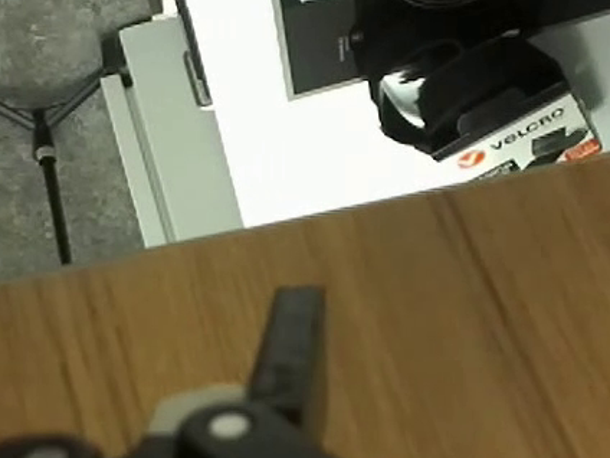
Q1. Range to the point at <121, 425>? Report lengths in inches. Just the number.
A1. 10.0

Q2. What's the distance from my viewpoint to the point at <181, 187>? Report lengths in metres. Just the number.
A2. 1.795

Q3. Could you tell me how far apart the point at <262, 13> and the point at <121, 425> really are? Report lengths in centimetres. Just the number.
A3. 71.6

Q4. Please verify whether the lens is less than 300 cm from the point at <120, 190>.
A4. Yes.

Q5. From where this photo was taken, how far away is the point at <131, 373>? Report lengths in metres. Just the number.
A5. 0.261

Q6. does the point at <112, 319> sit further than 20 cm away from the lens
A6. Yes.

